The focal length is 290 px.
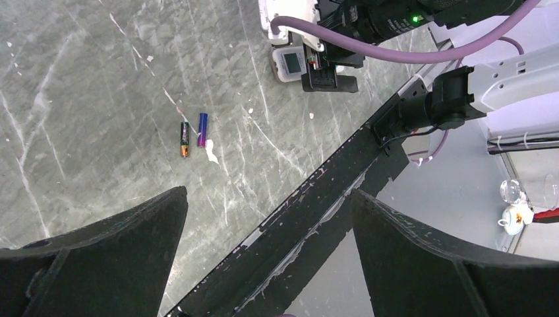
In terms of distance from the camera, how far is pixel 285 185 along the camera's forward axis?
0.42 metres

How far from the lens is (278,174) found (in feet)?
1.37

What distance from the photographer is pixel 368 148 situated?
0.52 m

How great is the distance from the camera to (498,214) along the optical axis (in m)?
0.73

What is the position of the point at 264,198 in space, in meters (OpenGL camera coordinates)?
(-0.021, -0.054, -0.403)

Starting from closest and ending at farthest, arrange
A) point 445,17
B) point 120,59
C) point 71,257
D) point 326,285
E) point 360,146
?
point 71,257, point 445,17, point 120,59, point 326,285, point 360,146

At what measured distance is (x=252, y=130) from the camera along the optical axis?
40.4 centimetres

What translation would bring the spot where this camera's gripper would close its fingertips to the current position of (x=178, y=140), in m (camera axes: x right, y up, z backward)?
(-0.118, 0.041, -0.203)

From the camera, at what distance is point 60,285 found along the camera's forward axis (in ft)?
0.21

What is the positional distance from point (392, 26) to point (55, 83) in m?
0.35

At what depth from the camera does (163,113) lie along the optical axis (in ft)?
1.14

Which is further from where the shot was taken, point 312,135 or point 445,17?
point 312,135

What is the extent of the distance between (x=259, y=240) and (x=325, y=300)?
0.489 ft

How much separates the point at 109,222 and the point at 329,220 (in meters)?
0.39

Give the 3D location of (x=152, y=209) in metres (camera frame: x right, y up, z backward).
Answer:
(-0.049, -0.019, -0.110)

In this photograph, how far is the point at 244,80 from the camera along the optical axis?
1.327 feet

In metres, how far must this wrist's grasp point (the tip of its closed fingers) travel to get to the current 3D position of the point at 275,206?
0.27

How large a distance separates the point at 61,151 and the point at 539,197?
1.10 m

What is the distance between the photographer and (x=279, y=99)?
43.2cm

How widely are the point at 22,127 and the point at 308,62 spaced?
0.31 meters

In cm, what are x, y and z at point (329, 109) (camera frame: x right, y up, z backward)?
(8.5, 8.5, -47.9)

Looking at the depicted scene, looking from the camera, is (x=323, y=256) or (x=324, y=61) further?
(x=323, y=256)

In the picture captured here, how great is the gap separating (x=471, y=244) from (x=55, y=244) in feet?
0.38

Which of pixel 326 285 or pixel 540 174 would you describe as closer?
pixel 326 285

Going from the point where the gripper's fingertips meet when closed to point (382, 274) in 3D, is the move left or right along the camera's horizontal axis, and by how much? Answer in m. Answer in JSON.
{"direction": "right", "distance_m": 0.044}

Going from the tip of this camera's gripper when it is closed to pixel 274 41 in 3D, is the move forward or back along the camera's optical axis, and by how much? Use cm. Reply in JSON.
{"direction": "forward", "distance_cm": 16.4}

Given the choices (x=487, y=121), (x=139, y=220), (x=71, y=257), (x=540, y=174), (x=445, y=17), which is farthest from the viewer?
(x=540, y=174)
